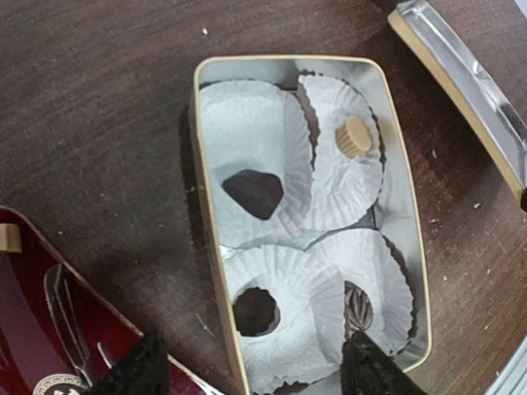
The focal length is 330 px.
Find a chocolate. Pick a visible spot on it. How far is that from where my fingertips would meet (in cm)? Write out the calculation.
Where the fingertips would meet: at (256, 348), depth: about 9.3 cm
Chocolate: at (256, 189), depth: about 18.2 cm
Forward = object depth - fingertip depth = 18.2 - 9.3 = 8.9 cm
Right of the fingertips: about 0.1 cm
Down from the fingertips: about -4.7 cm
Distance = sqrt(forward^2 + right^2 + down^2) = sqrt(8.9^2 + 0.1^2 + (-4.7)^2) = 10.1 cm
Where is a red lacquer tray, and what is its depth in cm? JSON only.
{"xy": [1, 280], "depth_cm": 15.2}
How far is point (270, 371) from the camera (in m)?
0.179
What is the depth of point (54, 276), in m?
0.138
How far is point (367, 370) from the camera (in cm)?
6.8
